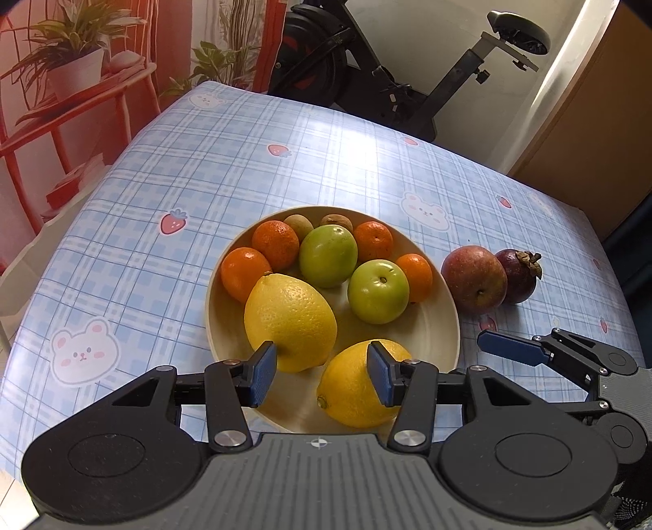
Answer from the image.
What's the depth to the blue checked cloth at pixel column 183, row 171? Roughly 289 mm
Let me know whether the exercise bike at pixel column 367, row 61 is farther from the camera than 600 mm. (Y/N) Y
What is the distance between the cream plate at pixel column 432, row 326 and the exercise bike at pixel column 367, row 61, measured point to point? Roughly 988 mm
Tell me which of the red apple at pixel column 475, row 279 and the surface at column 343, row 393 sits nearer to the lens. The surface at column 343, row 393
the camera and the cream plate at pixel column 432, row 326 less than 100 mm apart? (Y/N) N
how far apart the red apple at pixel column 475, row 279 and the dark mangosteen at pixel column 520, row 275 Roughly 74 mm
